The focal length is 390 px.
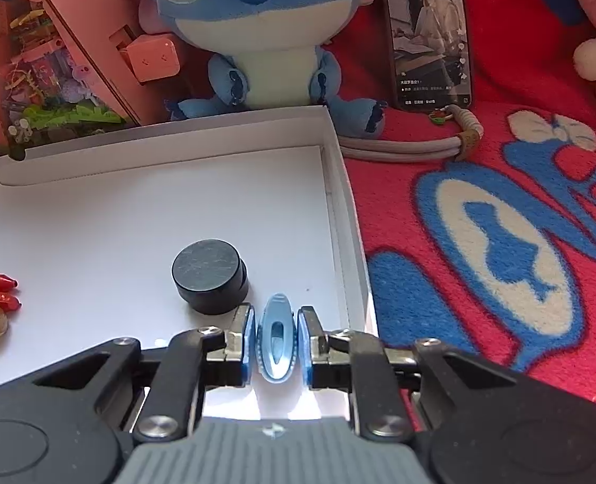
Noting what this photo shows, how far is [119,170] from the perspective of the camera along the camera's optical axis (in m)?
0.278

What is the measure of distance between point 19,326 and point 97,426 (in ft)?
0.597

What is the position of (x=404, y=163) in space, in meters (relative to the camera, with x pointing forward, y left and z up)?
(0.260, -0.074, 0.053)

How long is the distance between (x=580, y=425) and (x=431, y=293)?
0.136m

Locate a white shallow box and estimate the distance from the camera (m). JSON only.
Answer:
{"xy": [174, 135], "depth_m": 0.264}

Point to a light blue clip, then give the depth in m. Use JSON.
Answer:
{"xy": [275, 347], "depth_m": 0.156}

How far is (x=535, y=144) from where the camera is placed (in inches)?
10.34

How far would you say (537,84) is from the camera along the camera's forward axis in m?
0.301

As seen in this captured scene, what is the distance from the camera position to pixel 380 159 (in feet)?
0.864

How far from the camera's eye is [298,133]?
26.9 centimetres

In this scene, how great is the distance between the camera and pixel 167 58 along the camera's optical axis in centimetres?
26.5

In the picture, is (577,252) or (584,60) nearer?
(577,252)

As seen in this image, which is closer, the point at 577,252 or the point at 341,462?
the point at 341,462

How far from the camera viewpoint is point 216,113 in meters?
0.266

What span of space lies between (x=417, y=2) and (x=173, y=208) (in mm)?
261

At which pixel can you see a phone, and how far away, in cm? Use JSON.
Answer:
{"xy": [430, 20], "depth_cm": 28.6}

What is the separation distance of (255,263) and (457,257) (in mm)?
107

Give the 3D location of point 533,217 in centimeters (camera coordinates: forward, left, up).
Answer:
(21.1, -14.6, 1.3)

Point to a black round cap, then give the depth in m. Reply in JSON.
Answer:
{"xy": [208, 273], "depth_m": 0.177}

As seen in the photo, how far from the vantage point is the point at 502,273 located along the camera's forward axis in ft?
0.610

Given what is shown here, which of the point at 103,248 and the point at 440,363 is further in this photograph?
the point at 103,248
